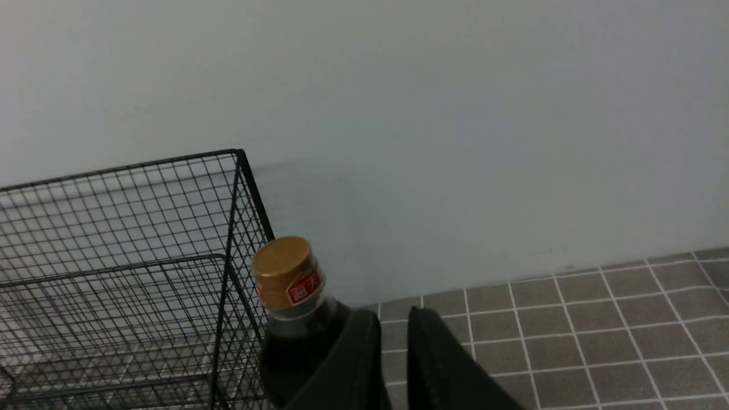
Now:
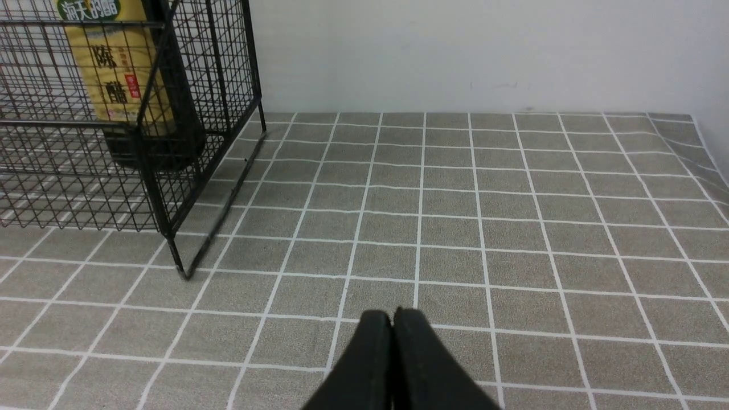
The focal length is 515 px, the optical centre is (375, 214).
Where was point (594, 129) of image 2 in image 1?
[643, 289]
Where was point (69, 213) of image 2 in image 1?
out of view
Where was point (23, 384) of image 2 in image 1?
out of view
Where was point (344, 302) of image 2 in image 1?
out of view
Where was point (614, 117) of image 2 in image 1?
[660, 266]
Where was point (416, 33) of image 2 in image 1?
[442, 225]
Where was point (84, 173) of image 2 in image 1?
out of view
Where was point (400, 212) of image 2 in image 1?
out of view
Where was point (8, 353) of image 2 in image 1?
out of view
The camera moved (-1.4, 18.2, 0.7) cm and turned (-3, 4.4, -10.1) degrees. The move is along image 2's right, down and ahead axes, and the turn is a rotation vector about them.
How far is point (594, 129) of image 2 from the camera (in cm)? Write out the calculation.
Same point in image 1: (643, 289)
Lens distortion: small
Without the rotation = (643, 289) rotated by (3, -4.4, 10.1) degrees = (579, 300)
Parallax in y = 300 − 129 = 171 px
Pixels from centre = 300 − 214 = 86 px
Depth = (focal length × move down − pixels from centre × move ahead) / parallax = (515 × 18.2 − 86 × 0.7) / 171 = (9373 − 60.2) / 171 = 9312.8 / 171 = 54.5 cm
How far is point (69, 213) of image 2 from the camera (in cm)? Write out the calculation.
Same point in image 1: out of view, so can't triangulate
Depth ≈ 43.9 cm
